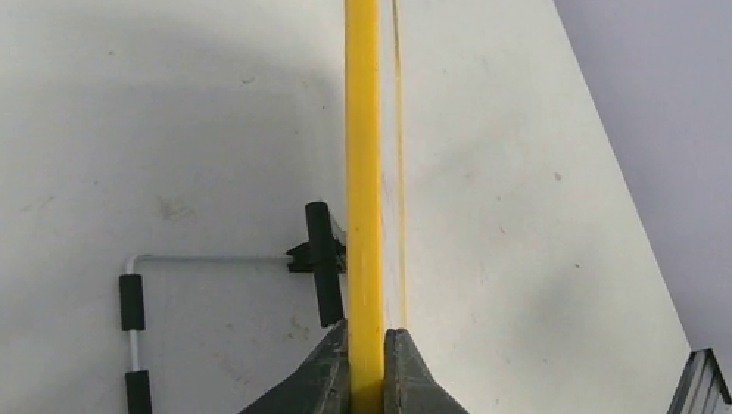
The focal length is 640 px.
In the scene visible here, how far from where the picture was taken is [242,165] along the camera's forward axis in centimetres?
37.5

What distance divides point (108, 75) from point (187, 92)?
4.5cm

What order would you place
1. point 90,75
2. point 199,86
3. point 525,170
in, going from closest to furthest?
point 90,75
point 199,86
point 525,170

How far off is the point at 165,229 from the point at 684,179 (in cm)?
70.6

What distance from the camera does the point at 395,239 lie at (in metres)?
0.45

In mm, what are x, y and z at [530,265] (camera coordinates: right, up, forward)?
(153, -55, 581)

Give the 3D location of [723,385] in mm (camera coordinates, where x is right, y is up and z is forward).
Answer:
(519, -257, 875)

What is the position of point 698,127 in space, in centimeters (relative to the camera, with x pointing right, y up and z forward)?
(41.4, 9.8, 78.1)

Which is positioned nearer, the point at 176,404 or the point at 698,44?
the point at 176,404

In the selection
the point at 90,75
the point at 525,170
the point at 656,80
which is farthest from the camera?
the point at 656,80

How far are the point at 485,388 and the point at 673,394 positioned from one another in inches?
15.86

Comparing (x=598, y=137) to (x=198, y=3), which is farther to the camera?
(x=598, y=137)

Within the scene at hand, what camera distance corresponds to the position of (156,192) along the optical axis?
0.33 m

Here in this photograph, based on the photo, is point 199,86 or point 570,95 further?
point 570,95

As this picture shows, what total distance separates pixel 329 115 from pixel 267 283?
0.13 meters

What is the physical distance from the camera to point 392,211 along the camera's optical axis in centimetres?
46.0

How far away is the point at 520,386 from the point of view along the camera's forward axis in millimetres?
516

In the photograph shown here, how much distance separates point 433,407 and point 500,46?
0.61m

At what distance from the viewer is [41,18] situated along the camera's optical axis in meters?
0.32

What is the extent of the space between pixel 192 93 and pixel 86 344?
151 millimetres

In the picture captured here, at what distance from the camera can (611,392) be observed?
24.80 inches

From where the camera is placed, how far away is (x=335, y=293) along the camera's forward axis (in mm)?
384

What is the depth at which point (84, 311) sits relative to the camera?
28.7cm
